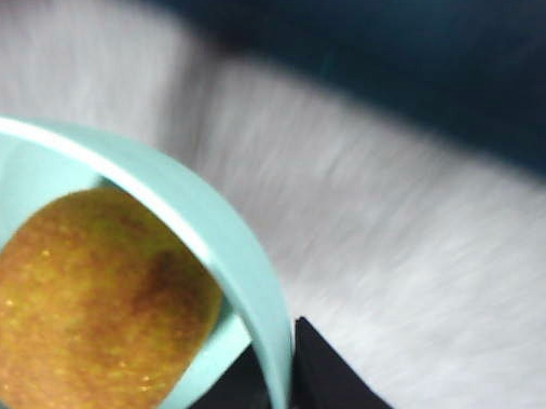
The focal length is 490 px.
Input: quick q: point (490, 367) under 19 inches from the cam? Return a boolean.
Output: True
Input: Relative to the camera, is point (2, 101) farther off than point (90, 144)? Return a boolean.
Output: True
Input: So how far away from us is point (245, 371) in this picture? [inches] No need to be exact.
Output: The depth is 4 inches.
Input: How much distance separates the camera from point (304, 210)? [inches] No need to be exact.
Output: Maybe 8 inches.
Input: Report the depth value at point (291, 90). [inches] No need to be exact.
Output: It's 8 inches away.
Input: Find the depth of point (263, 352). [inches] No need to be exact.
Output: Close to 3 inches.
